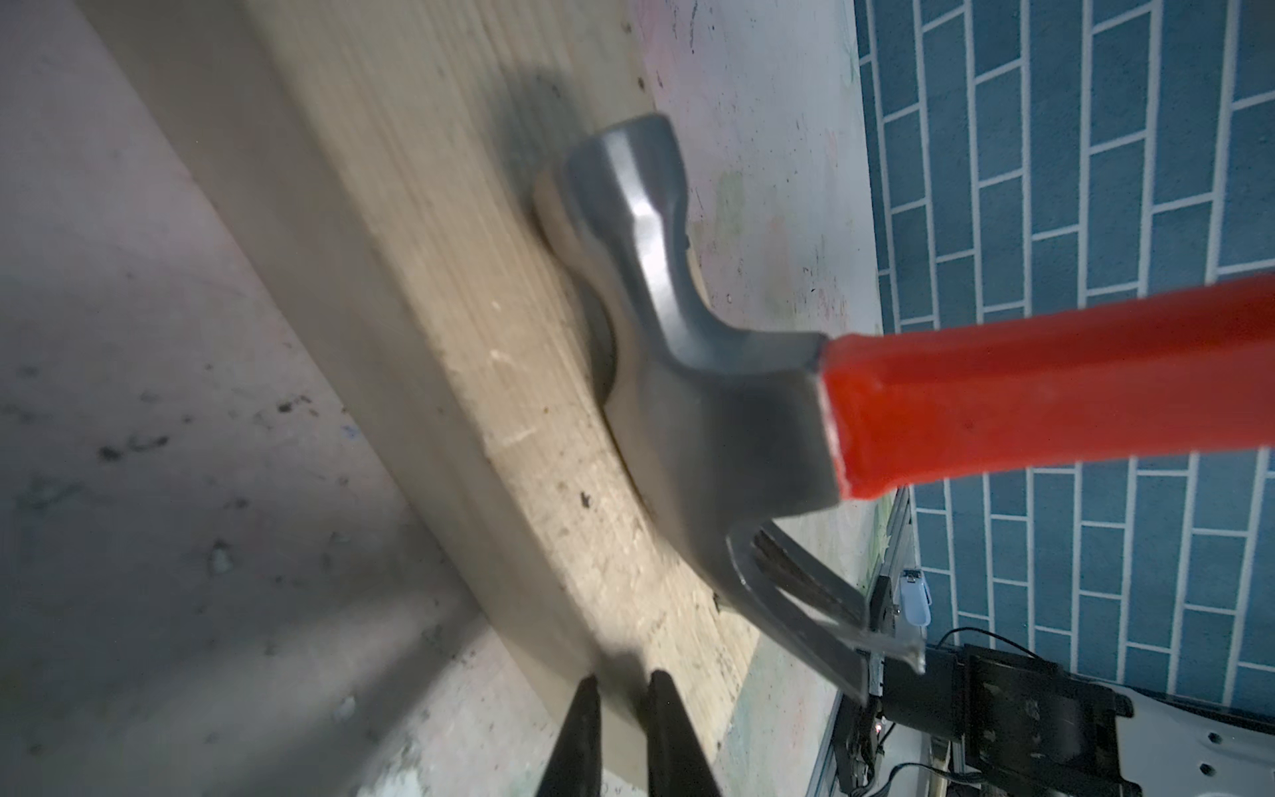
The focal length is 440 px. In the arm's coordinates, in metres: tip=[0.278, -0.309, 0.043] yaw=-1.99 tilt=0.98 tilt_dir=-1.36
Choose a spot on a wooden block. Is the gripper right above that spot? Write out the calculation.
Wooden block: at (426, 207)
Where the gripper would land: (622, 680)
Offset right in the picture ≈ -0.045 m
Offset up in the picture ≈ 0.077 m
Picture right, in the arm's axes = (cos(yaw), sin(yaw)) = (cos(-1.99), sin(-1.99)) = (-0.407, -0.913)
Picture up, in the arm's axes = (-sin(yaw), cos(yaw)) = (0.913, -0.407)
Move = offset right · picture right + offset up · picture up = -0.045 · (-0.407, -0.913) + 0.077 · (0.913, -0.407) = (0.089, 0.010) m
New position = tip + move = (0.278, -0.309) + (0.089, 0.010) = (0.367, -0.299) m
Distance to move = √(0.089² + 0.010²) = 0.090 m
Lined up (within 0.02 m)? 0.090 ≥ 0.02, so no
